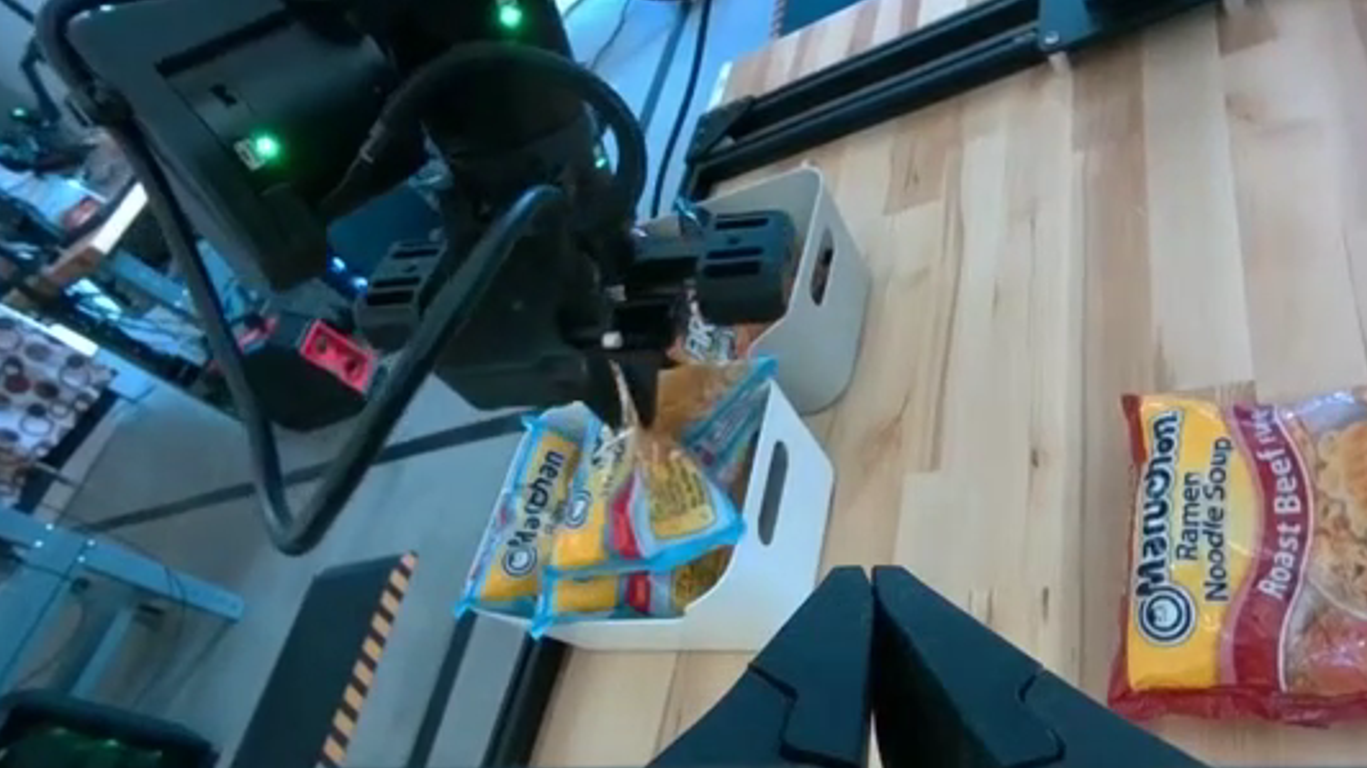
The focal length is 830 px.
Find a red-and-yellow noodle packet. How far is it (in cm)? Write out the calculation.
Pixel: (1296, 597)
Opposite edges: (1290, 404), (1296, 720)
Apparent span = sqrt((1296 - 1290)^2 + (720 - 404)^2) = 316 px
Actual span: about 12.2 cm
Distance from the camera = focal length * actual span / apparent span = 830 * 12.2 / 316 = 32.0 cm
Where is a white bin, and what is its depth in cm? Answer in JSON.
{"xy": [810, 340], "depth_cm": 49.0}
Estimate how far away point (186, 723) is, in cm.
252.0
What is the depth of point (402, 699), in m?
2.01
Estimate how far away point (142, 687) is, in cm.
266.9
